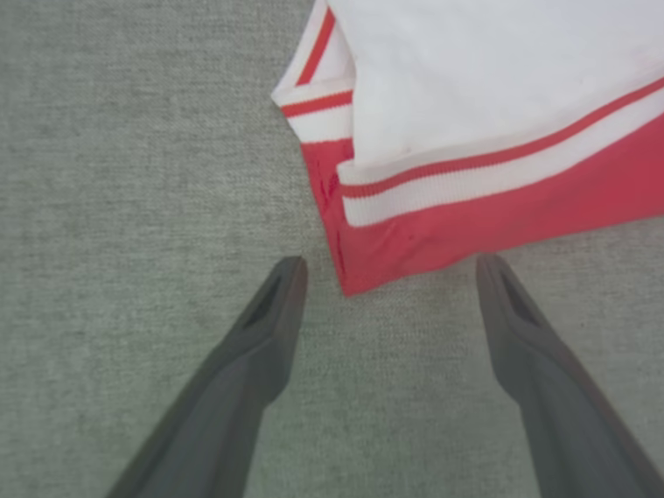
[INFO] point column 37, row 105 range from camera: 13.9 cm.
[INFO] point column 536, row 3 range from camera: 13.3 cm.
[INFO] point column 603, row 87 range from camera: 12.6 cm.
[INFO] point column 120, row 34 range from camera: 14.2 cm.
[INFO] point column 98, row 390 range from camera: 13.0 cm.
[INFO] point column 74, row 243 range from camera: 13.4 cm.
